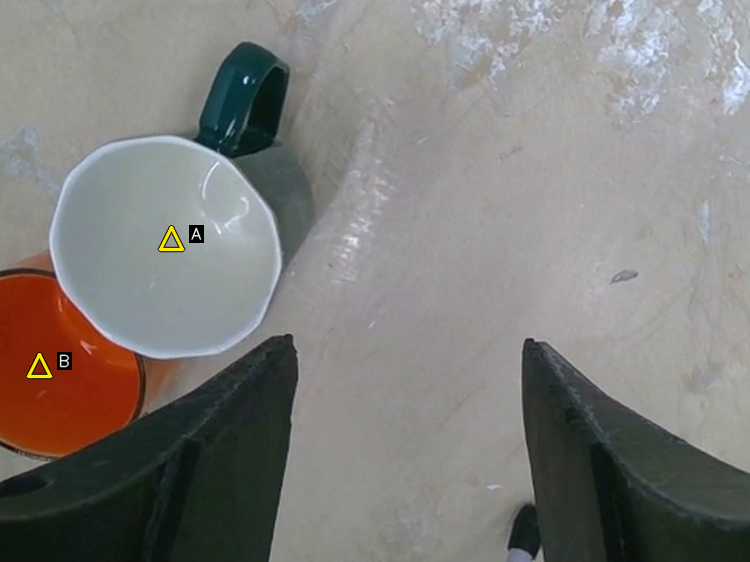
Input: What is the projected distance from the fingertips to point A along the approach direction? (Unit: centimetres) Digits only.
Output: 9.3
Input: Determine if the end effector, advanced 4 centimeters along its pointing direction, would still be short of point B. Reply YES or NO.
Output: YES
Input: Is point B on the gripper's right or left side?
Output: left
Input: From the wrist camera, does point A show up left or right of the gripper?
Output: left
